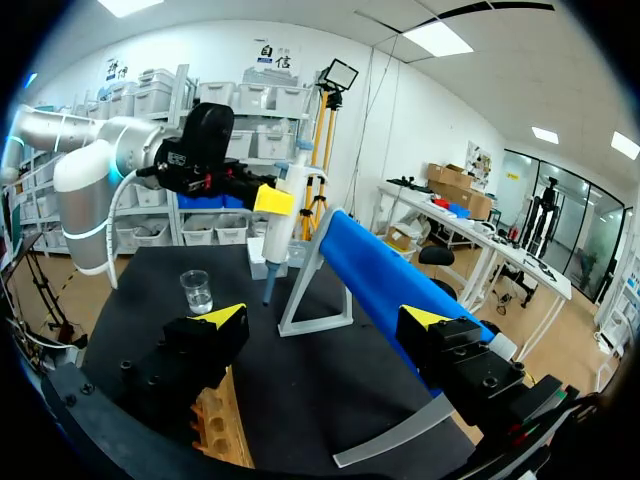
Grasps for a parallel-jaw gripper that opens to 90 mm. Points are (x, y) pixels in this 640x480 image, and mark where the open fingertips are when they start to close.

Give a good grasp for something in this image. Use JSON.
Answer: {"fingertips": [[179, 292], [214, 284]]}

